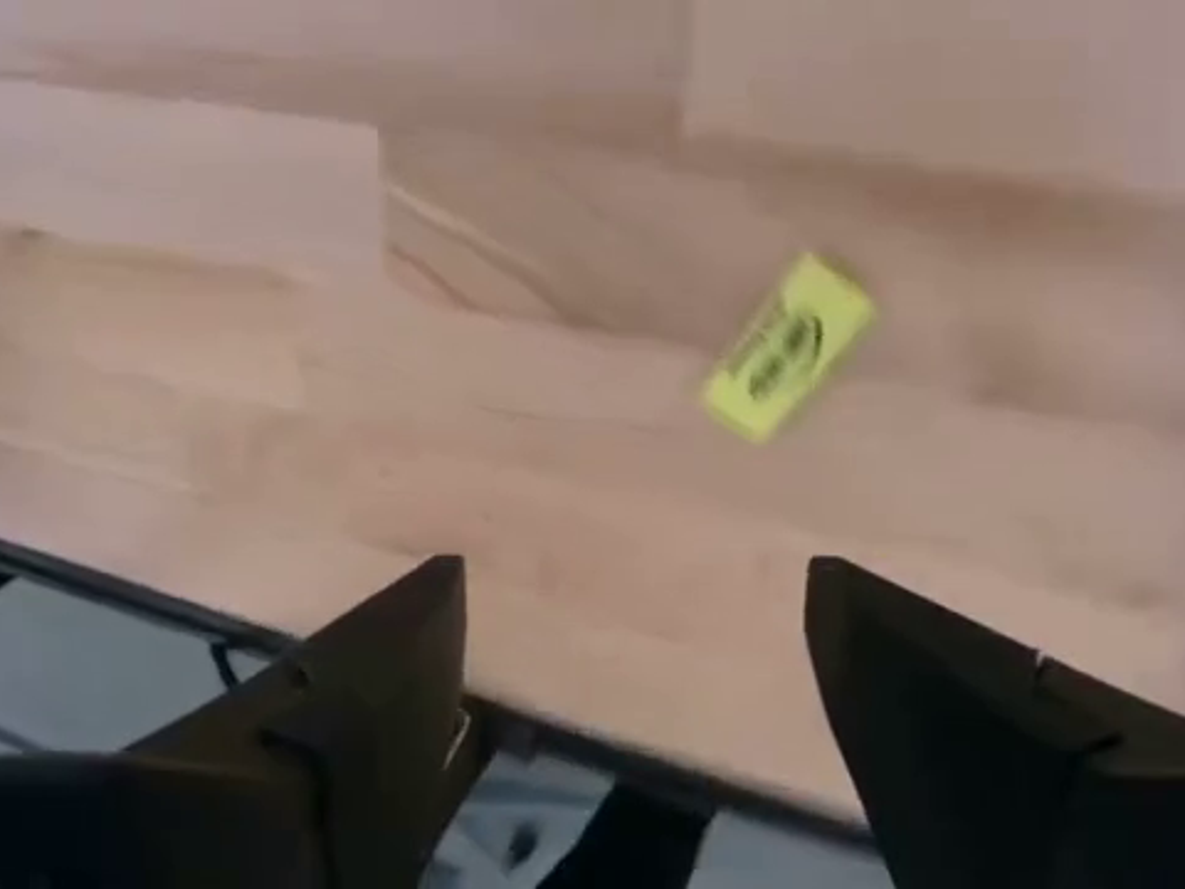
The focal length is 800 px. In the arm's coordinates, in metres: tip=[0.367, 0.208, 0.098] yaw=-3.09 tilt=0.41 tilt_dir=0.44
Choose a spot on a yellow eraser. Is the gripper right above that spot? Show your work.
Yellow eraser: pixel (788, 346)
Spot straight below the gripper: (773, 330)
Gap right in the image ≈ 0.005 m
Gap up in the image ≈ -0.003 m
Image right, in the arm's axes = (cos(yaw), sin(yaw)) = (cos(-3.09), sin(-3.09)) = (-0.999, -0.052)
Image up, in the arm's axes = (-sin(yaw), cos(yaw)) = (0.052, -0.999)
Move = gap right * image right + gap up * image up = 0.005 * (-0.999, -0.052) + (-0.003) * (0.052, -0.999) = (-0.005, 0.003) m
Target = tip + move = (0.367, 0.208) + (-0.005, 0.003) = (0.362, 0.211) m
Length of the move = sqrt((-0.005)^2 + 0.003^2) = 0.006 m
Lined up (within 0.02 m)? 0.006 < 0.02, so yes
